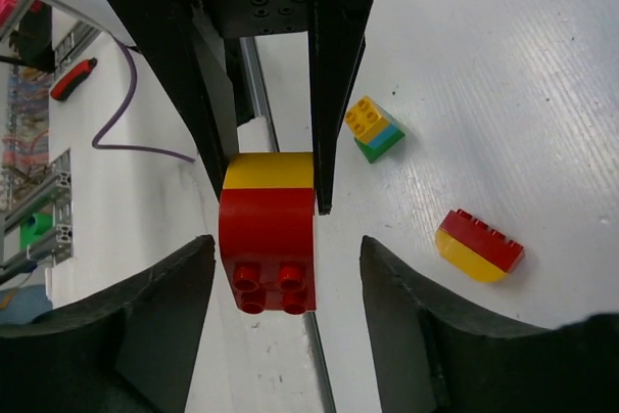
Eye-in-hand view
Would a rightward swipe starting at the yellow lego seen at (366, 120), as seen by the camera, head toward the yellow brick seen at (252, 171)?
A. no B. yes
A. no
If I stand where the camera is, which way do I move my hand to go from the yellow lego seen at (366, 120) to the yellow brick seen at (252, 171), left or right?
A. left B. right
A. left
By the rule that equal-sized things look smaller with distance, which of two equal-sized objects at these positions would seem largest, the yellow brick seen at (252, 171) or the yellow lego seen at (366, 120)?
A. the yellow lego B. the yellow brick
B. the yellow brick
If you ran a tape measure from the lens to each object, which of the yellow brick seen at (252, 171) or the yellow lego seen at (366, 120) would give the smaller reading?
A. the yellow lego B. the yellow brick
B. the yellow brick
